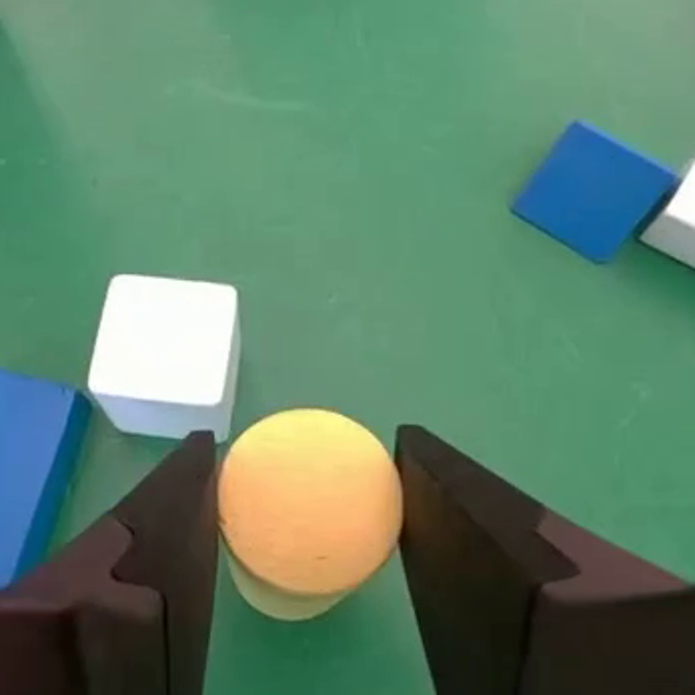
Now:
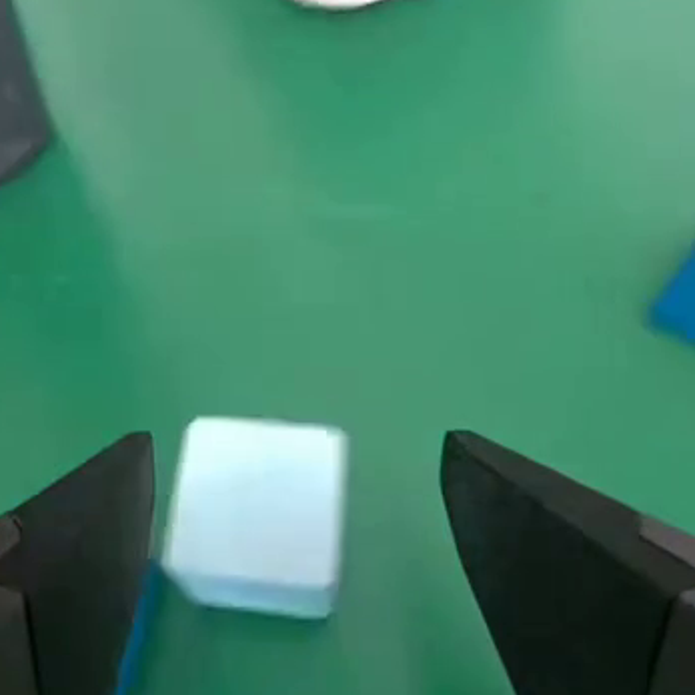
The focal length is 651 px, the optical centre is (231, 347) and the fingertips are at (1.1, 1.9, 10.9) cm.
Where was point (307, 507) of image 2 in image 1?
[206, 345]
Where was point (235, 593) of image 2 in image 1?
[146, 416]
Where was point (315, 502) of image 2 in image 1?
[213, 341]
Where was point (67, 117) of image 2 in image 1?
[7, 6]
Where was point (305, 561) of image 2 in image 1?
[204, 386]
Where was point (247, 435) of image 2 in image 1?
[158, 289]
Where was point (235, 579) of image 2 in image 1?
[145, 401]
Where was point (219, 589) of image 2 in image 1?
[132, 411]
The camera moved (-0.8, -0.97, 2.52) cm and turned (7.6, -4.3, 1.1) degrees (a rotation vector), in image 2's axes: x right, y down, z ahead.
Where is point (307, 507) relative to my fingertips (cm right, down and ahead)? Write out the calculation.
Match in image 1: (206, 345)
Lens distortion: small
With the camera's turn undone = (206, 345) rotated by (-7.6, 4.3, -1.1) degrees = (256, 432)
Disparity in y = 432 - 507 = -75 px
Pixels from centre = 432 - 347 = 85 px
Depth = (focal length × move down - pixels from centre × move ahead) / disparity = (651 × (-0.97) - 85 × 2.52) / (-75) = (-631.47 - 214.2) / (-75) = -845.67 / (-75) = 11.3 cm
Right of the camera = (x - centre x) × depth / focal length = (307 - 231) × 11.3 / 651 = 1.3 cm
Down from the camera = (y - centre y) × depth / focal length = (507 - 347) × 11.3 / 651 = 2.8 cm
From the fingertips = (right, down, depth) - fingertips = (1.3, 2.8, 11.3) - (1.1, 1.9, 10.9) = (0.2, 0.9, 0.4) cm
Between the fingers? maybe
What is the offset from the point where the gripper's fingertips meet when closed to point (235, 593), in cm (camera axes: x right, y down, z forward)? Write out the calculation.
Match in image 1: (146, 416)
Lens distortion: small
With the camera's turn undone = (146, 416) rotated by (-7.6, 4.3, -1.1) degrees = (196, 506)
Disparity in y = 506 - 593 = -87 px
Pixels from centre = 506 - 347 = 159 px
Depth = (focal length × move down - pixels from centre × move ahead) / disparity = (651 × (-0.97) - 159 × 2.52) / (-87) = (-631.47 - 400.68) / (-87) = -1032.15 / (-87) = 11.9 cm
Right of the camera = (x - centre x) × depth / focal length = (235 - 231) × 11.9 / 651 = 0.1 cm
Down from the camera = (y - centre y) × depth / focal length = (593 - 347) × 11.9 / 651 = 4.5 cm
From the fingertips = (right, down, depth) - fingertips = (0.1, 4.5, 11.9) - (1.1, 1.9, 10.9) = (-1.0, 2.6, 1.0) cm
Between the fingers? no
